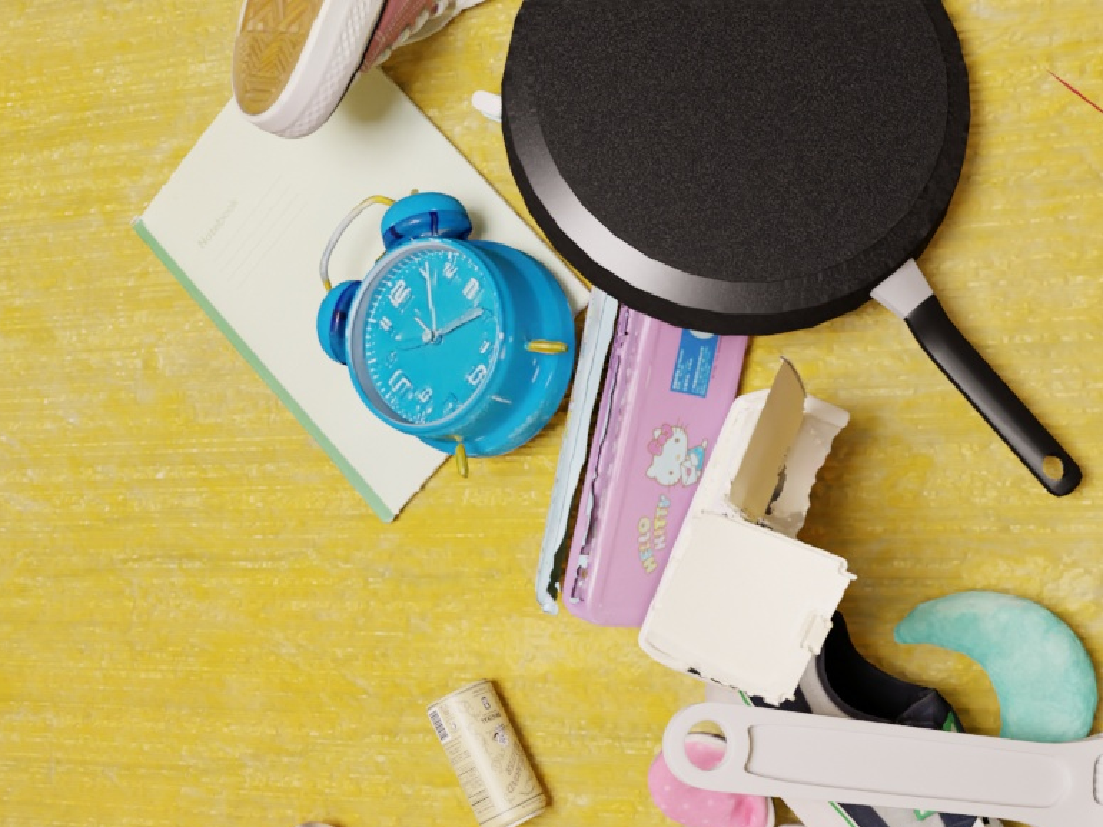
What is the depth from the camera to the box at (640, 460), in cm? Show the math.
Edge pixels: (668, 324), (595, 624)
Real span parallel to the image plane: about 15.8 cm
Apparent span = sqrt((668 - 595)^2 + (624 - 324)^2) = 309 px
Focal length: about 1310 px
Distance = focal length * real span / apparent span = 1310 * 15.8 / 309 = 67.0 cm
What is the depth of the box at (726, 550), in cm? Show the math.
Edge pixels: (790, 360), (662, 665)
Real span parallel to the image plane: about 14.7 cm
Apparent span = sqrt((790 - 662)^2 + (665 - 360)^2) = 331 px
Distance = focal length * real span / apparent span = 1310 * 14.7 / 331 = 58.2 cm
